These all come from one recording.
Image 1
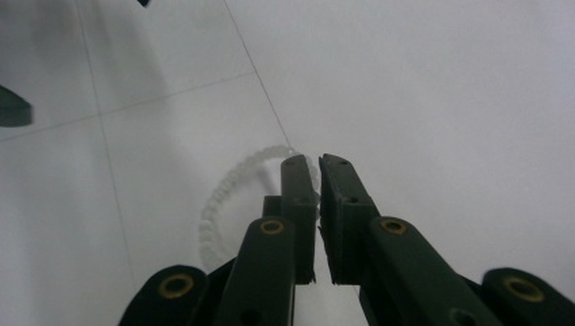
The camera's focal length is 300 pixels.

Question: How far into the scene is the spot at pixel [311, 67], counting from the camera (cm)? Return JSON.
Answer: {"estimate_cm": 18.6}

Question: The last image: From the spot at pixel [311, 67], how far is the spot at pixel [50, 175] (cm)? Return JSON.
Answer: {"estimate_cm": 15.5}

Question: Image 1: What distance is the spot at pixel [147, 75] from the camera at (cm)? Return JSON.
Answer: {"estimate_cm": 17.5}

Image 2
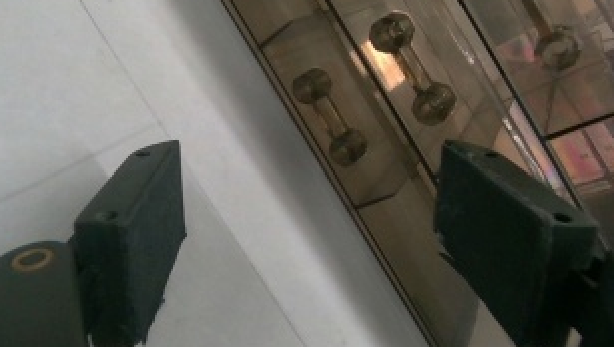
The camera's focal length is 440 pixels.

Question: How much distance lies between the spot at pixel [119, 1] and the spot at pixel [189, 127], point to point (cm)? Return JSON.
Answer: {"estimate_cm": 4.5}

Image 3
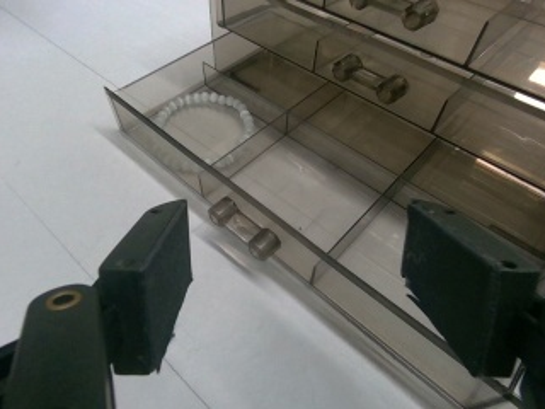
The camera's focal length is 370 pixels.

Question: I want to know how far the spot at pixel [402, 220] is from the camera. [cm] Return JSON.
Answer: {"estimate_cm": 19.0}

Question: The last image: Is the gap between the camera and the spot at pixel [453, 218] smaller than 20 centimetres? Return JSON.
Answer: {"estimate": true}

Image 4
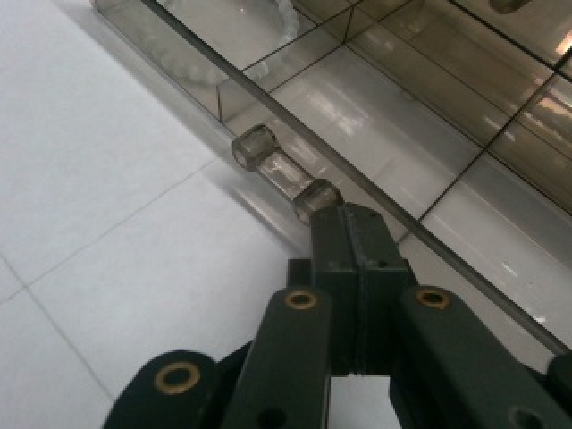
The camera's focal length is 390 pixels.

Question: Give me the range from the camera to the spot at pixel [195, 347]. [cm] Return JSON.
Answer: {"estimate_cm": 10.2}

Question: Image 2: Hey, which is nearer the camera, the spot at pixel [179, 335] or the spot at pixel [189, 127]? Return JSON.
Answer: {"estimate": "spot at pixel [179, 335]"}

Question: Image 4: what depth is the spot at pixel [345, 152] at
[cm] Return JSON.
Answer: {"estimate_cm": 13.7}

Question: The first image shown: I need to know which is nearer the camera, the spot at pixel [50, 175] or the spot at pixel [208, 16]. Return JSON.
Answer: {"estimate": "spot at pixel [50, 175]"}

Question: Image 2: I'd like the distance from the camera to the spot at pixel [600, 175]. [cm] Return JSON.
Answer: {"estimate_cm": 12.7}

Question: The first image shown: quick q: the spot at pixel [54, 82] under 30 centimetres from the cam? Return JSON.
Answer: {"estimate": true}

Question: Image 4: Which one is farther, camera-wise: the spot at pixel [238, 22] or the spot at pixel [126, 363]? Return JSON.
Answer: {"estimate": "spot at pixel [238, 22]"}

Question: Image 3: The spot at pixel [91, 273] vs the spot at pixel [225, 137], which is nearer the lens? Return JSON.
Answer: {"estimate": "spot at pixel [91, 273]"}

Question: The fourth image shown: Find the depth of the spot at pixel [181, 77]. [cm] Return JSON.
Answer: {"estimate_cm": 14.6}

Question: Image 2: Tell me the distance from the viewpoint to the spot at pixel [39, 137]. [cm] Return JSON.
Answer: {"estimate_cm": 9.9}

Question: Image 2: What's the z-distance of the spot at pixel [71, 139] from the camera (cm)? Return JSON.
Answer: {"estimate_cm": 10.4}

